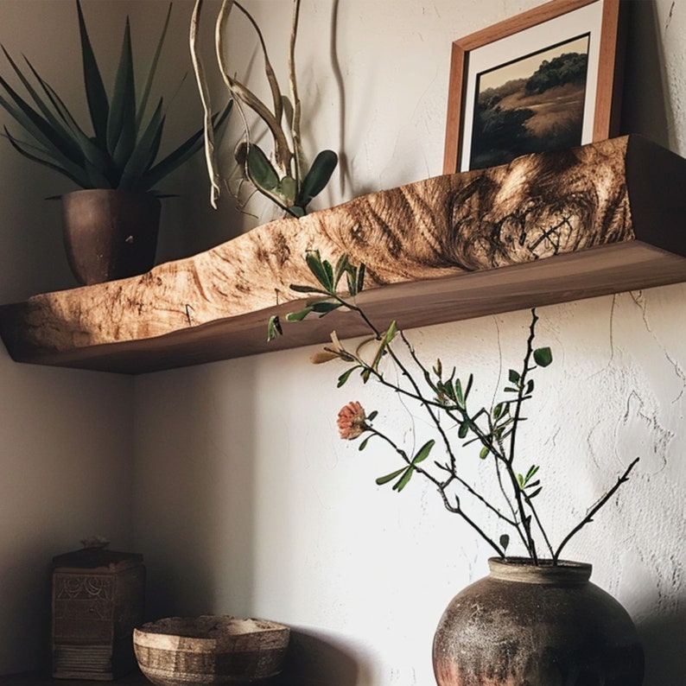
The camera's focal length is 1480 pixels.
Along the camera's viewing axis, the carved wooden box is 221 cm out.
The distance from the camera to the plant stem at [594, 510] is 172 cm.
Of the dark weathered pot at [110, 233] and the spot at [606, 207], the one sitting further away is the dark weathered pot at [110, 233].
distance from the dark weathered pot at [110, 233] to the plant stem at [594, 510] is roughly 90 cm
Compared with the spot at [588, 248], the spot at [522, 329] is farther from the lens by 35 cm.
The distance from the camera to the dark green leaf at [123, 106] comes out to 225 cm.
From the lens, the spot at [378, 504] is about 207 cm away.
